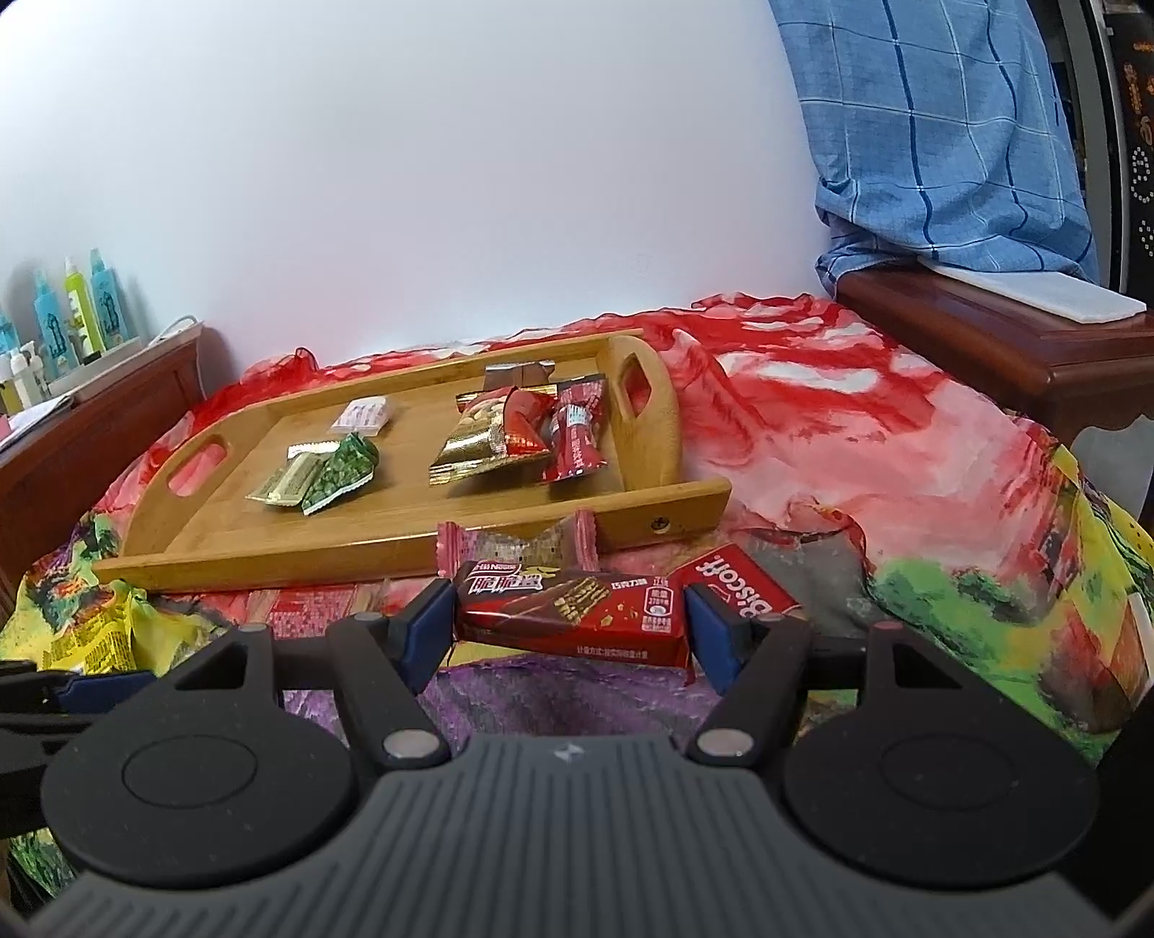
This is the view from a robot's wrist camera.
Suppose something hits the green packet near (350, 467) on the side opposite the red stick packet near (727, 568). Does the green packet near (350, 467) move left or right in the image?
right
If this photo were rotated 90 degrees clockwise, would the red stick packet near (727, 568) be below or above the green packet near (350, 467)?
below
